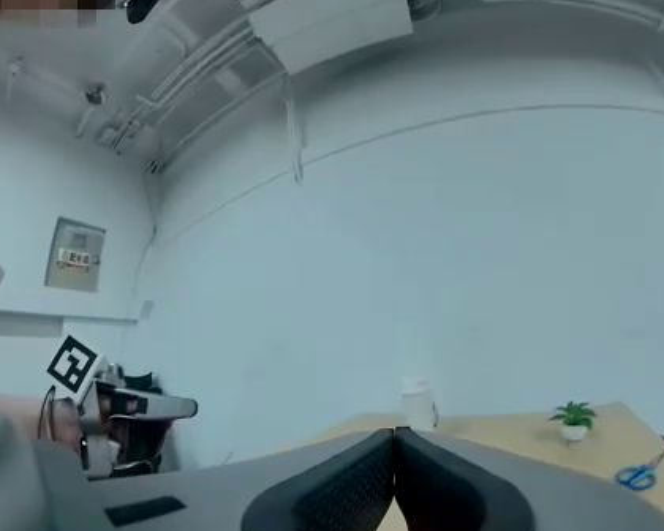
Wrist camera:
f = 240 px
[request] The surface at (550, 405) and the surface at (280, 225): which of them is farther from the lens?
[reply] The surface at (280, 225)
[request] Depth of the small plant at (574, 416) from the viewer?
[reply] 28.2 centimetres
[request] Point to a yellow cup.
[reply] There isn't a yellow cup in this view.
